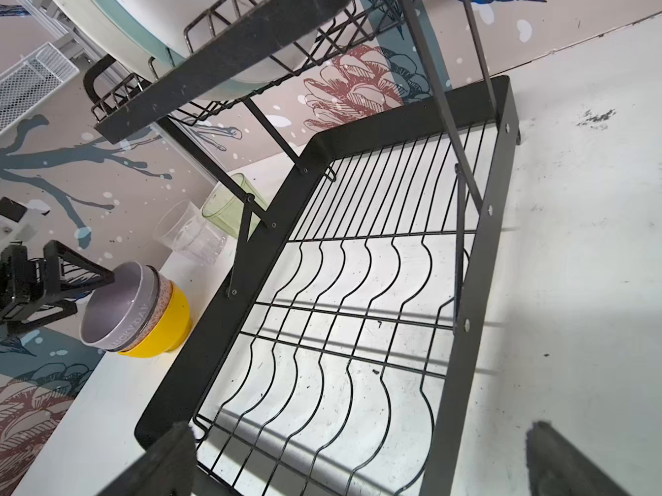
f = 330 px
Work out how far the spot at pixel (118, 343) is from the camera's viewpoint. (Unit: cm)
about 45.1 cm

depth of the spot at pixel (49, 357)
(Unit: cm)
about 65.9 cm

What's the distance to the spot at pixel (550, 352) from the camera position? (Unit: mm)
about 219 mm

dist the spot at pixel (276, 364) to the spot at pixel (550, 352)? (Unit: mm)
about 263 mm

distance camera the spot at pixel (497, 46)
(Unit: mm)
about 455 mm

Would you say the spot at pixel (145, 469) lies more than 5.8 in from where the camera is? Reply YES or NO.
NO

